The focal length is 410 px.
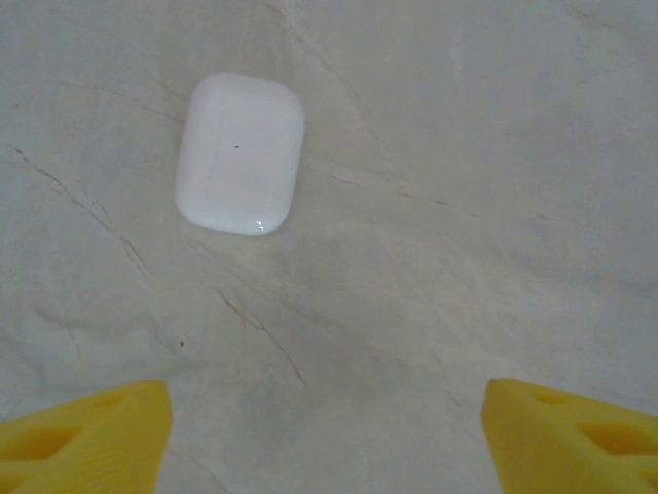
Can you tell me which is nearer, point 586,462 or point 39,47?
point 586,462

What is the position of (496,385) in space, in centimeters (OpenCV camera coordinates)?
(3.6, 2.9, 8.4)

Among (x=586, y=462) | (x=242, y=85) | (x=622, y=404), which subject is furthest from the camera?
(x=622, y=404)

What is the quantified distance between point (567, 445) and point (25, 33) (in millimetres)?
230

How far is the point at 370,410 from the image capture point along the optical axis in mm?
168

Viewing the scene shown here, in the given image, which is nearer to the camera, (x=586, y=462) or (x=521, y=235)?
(x=586, y=462)

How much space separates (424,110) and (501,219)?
0.058 m

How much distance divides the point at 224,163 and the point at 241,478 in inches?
4.98

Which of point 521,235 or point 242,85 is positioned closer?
point 242,85

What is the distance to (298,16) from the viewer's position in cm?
17.4

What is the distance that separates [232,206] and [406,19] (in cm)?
11.3

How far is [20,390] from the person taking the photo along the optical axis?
16.1 cm

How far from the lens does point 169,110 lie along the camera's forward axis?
170mm

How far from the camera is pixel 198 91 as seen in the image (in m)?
0.152

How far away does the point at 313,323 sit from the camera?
168 mm

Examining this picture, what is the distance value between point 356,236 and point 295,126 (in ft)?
0.168

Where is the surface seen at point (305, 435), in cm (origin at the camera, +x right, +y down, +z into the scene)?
(-0.7, 7.7, 16.6)

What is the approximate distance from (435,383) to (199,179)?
0.413 feet

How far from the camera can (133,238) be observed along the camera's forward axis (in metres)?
0.166

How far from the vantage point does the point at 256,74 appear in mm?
172

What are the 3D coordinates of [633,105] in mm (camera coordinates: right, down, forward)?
(140, -64, 180)

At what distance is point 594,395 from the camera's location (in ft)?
0.566

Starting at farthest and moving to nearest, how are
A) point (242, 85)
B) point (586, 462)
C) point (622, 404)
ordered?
point (622, 404), point (242, 85), point (586, 462)
